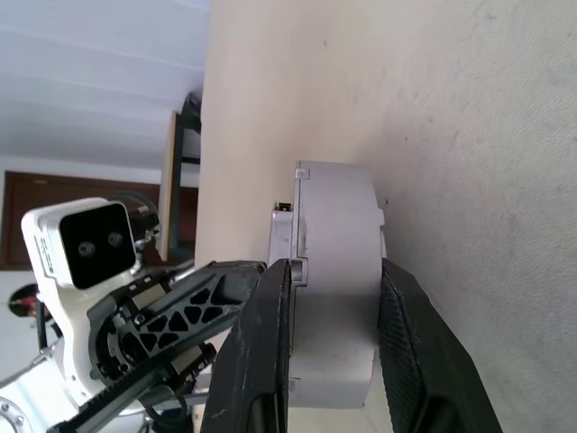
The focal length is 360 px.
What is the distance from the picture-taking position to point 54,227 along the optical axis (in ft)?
0.53

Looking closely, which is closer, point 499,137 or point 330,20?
point 499,137

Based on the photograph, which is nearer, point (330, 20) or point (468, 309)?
point (468, 309)

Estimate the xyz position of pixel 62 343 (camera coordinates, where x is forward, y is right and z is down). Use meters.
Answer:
(0.180, -0.113, 0.065)

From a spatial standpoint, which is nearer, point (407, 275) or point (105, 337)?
point (407, 275)

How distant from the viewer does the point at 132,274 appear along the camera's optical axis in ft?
0.64

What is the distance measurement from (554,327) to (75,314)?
0.18 metres

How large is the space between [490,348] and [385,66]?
0.353ft

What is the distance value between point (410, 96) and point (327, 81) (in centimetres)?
7.0

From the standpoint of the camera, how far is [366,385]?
0.09 m

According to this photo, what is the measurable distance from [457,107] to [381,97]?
4.1 centimetres

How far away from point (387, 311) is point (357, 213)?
0.03 m

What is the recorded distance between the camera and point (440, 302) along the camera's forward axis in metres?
0.11

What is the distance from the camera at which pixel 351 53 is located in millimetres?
167

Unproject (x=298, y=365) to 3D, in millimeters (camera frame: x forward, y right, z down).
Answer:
(92, 4, 39)

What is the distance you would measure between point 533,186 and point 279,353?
72mm

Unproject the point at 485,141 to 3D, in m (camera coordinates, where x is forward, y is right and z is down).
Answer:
(0.098, 0.056, -0.021)

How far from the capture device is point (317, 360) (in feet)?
0.30

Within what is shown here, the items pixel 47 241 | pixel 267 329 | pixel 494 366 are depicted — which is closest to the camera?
pixel 267 329

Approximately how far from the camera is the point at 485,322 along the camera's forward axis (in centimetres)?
9.5

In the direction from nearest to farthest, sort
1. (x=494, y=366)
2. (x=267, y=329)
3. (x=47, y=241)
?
(x=267, y=329) → (x=494, y=366) → (x=47, y=241)

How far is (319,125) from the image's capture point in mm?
194

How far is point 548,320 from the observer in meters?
0.08
